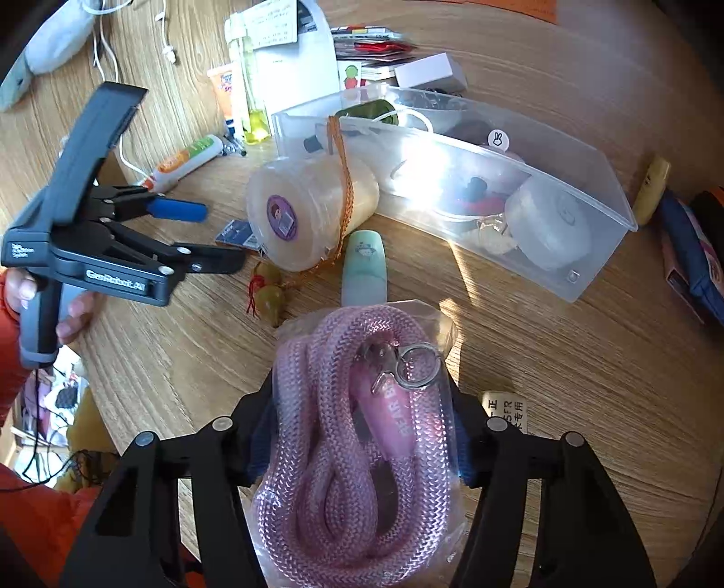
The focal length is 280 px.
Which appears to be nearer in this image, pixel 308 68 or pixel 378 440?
pixel 378 440

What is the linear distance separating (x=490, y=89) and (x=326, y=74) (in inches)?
8.44

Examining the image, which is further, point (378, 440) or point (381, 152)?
point (381, 152)

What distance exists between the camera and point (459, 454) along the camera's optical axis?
0.073 meters

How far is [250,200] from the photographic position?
158 mm

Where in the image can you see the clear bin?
[588, 253]

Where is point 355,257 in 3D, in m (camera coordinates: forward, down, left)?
(0.160, -0.025, 0.002)

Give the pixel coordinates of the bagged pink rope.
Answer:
(362,434)

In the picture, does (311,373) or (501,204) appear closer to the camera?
(311,373)

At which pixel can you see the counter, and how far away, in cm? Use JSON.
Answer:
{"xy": [566, 362], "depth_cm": 12.3}

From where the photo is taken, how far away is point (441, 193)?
0.159 metres

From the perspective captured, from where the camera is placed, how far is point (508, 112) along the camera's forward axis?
0.649ft

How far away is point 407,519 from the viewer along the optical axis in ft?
0.225

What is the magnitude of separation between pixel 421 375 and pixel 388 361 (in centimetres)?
1.3

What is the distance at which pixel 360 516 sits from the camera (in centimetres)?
6.9

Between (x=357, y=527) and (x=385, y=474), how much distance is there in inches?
0.84

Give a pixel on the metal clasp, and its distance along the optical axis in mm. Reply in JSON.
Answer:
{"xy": [398, 367], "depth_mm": 96}

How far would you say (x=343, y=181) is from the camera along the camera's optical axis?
150mm

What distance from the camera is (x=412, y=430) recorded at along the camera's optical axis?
0.273 feet

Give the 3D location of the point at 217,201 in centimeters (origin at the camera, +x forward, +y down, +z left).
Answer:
(24.6, -10.1, 14.3)

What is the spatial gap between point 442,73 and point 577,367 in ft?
1.046
